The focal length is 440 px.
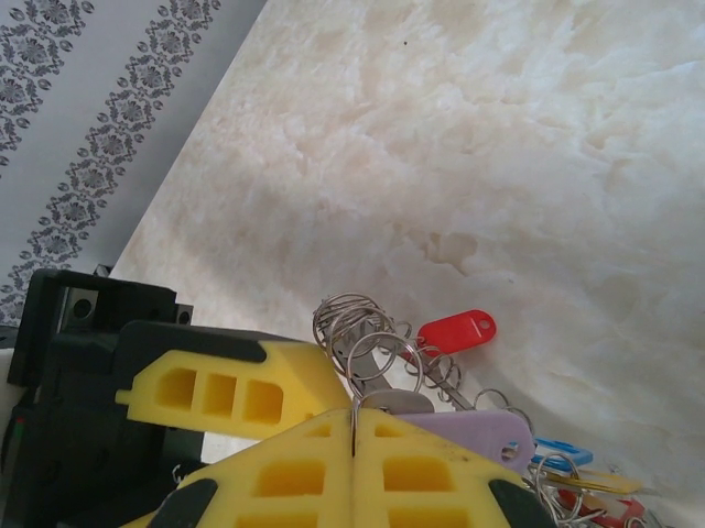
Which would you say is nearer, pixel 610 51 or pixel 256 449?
pixel 256 449

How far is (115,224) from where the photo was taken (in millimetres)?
699

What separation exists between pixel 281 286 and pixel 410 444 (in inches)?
13.20

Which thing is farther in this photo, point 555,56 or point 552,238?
point 555,56

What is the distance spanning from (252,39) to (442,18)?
0.356 metres

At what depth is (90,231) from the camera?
2.236 feet

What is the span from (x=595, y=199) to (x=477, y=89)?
0.136 meters

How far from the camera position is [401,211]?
0.340 metres

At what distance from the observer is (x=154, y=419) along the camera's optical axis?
0.371 ft

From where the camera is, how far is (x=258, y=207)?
0.471 metres

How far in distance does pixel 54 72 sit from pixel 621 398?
73.0 cm

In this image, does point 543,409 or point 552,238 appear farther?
point 552,238

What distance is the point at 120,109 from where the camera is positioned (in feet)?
2.112

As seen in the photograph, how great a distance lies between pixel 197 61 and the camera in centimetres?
68.2

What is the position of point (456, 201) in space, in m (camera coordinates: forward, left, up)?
(0.311, -0.074, 0.048)

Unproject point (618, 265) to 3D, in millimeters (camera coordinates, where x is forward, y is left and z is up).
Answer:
(231, -143, 2)

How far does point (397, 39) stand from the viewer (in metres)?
0.417

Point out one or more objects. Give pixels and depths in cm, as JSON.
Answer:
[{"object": "lilac key", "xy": [468, 436], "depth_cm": 11.2}, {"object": "red key", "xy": [457, 330], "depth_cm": 26.1}]
